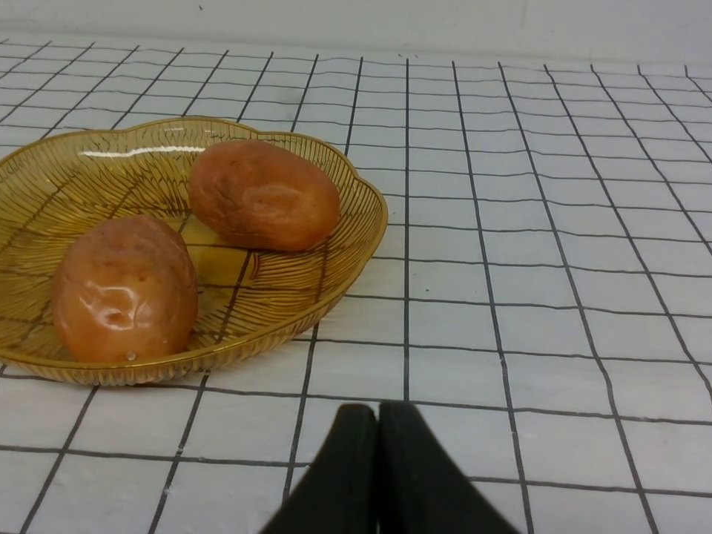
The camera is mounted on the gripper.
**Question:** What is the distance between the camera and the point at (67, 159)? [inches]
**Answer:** 18.0 in.

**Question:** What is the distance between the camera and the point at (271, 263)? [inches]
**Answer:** 16.1 in.

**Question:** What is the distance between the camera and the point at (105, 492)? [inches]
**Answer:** 10.8 in.

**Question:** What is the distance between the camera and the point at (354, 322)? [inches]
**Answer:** 14.4 in.

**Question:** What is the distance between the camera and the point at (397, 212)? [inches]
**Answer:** 18.4 in.

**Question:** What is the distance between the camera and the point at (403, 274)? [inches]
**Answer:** 16.0 in.

